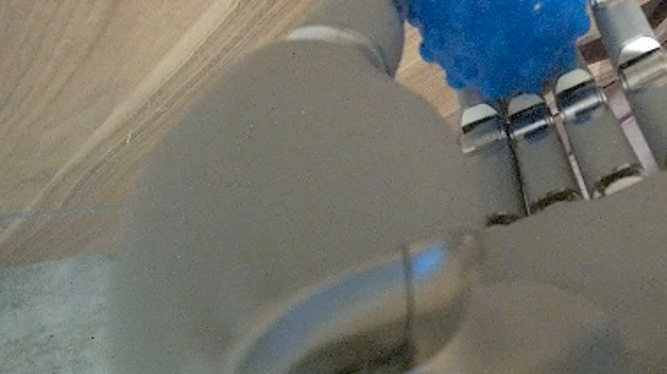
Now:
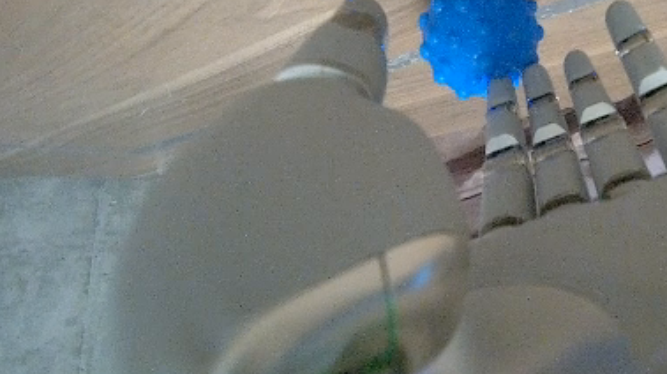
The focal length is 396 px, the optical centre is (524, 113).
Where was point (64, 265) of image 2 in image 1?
[94, 343]
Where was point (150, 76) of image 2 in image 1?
[120, 78]
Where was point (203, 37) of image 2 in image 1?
[156, 3]
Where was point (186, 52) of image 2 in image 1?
[145, 30]
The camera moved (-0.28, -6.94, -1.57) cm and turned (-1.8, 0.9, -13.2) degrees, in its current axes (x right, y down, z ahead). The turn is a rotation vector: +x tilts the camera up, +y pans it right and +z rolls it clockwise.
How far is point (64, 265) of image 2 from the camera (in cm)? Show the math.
In image 1: (94, 343)
Lens distortion: small, but non-square pixels can throw off triangulation
Depth: about 58.6 cm
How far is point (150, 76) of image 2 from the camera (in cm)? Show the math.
In image 1: (120, 78)
Lens distortion: small
With the camera's turn undone = (120, 78) rotated by (1.8, -0.9, 13.2) degrees = (125, -29)
Shift in y = -29 - 76 = -105 px
Pixels from centre = -29 - 113 = -142 px
Depth = (focal length * move down - pixels from centre * move ahead) / shift = (396 * (-6.94) - (-142) * (-1.57)) / (-105) = (-2748.24 - 222.94) / (-105) = -2971.18 / (-105) = 28.3 cm
